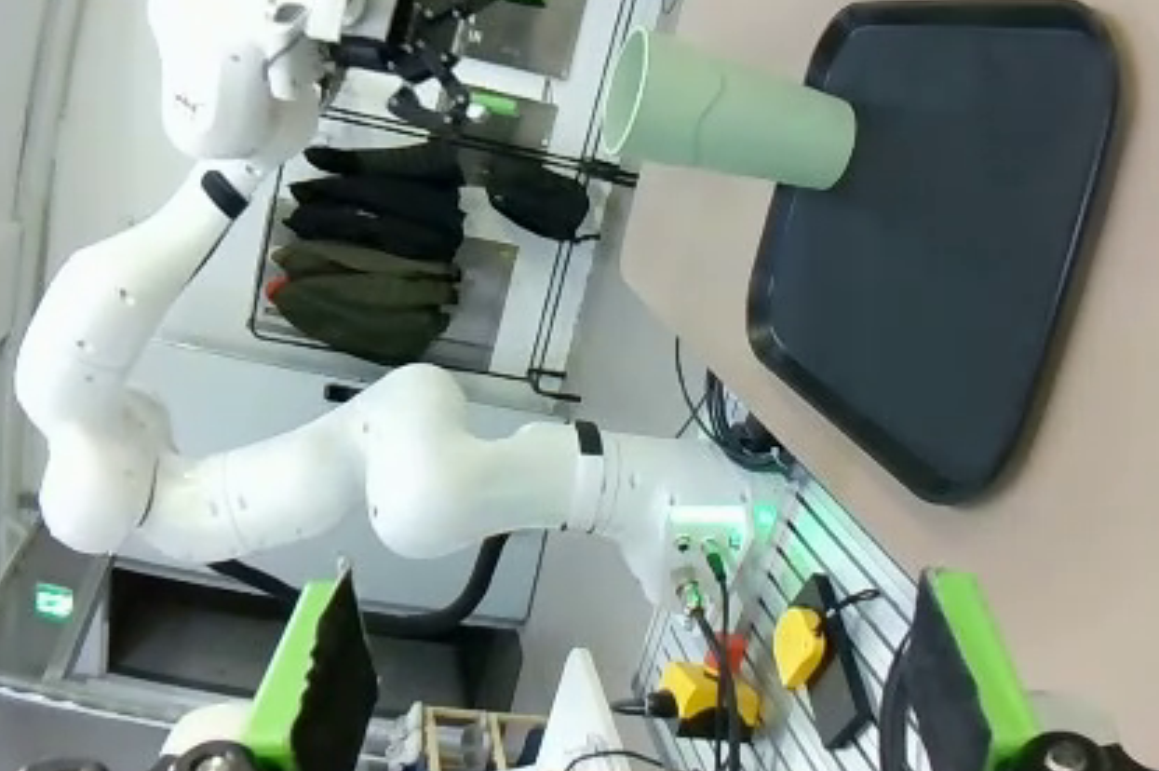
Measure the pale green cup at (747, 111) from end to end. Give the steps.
Actual size ~ 16.8 cm
Edges: (610, 89), (852, 129)
Apparent size = sqrt((852 - 610)**2 + (129 - 89)**2) = 245 px
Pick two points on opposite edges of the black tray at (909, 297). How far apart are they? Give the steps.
Actual size ~ 26.4 cm
Edges: (866, 450), (993, 1)
Apparent size = sqrt((993 - 866)**2 + (450 - 1)**2) = 467 px
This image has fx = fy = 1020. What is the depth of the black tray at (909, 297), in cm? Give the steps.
Depth = focal length * actual size / apparent size = 1020 * 26.4 / 467 = 57.7 cm
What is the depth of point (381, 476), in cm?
89.6
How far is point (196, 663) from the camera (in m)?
4.836
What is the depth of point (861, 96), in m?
0.672
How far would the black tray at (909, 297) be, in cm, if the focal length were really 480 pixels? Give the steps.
Depth = focal length * actual size / apparent size = 480 * 26.4 / 467 = 27.1 cm
